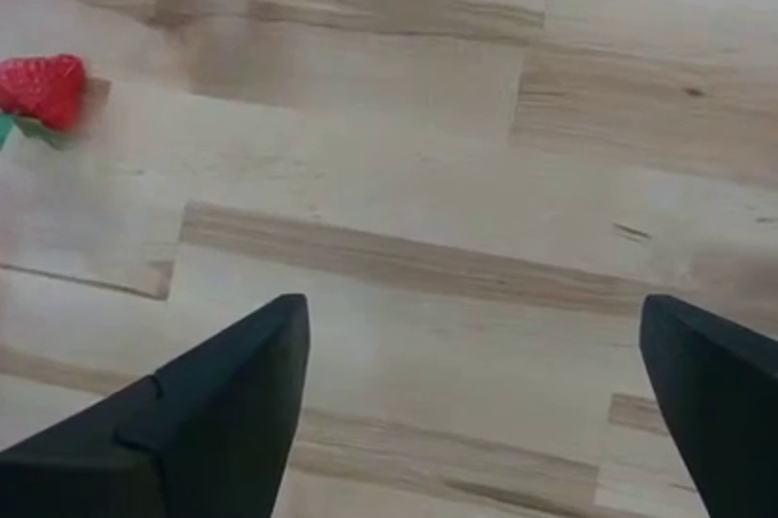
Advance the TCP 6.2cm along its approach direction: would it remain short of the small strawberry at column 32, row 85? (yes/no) yes
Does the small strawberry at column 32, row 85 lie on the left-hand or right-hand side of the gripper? left
